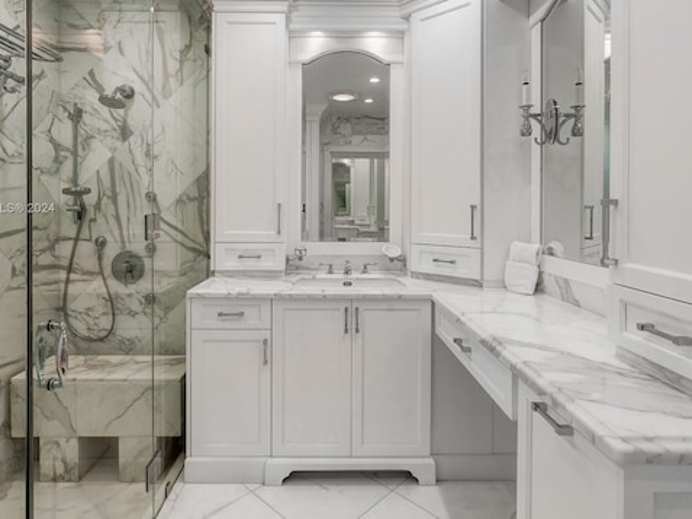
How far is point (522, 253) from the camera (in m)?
2.121
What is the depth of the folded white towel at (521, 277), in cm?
210.5
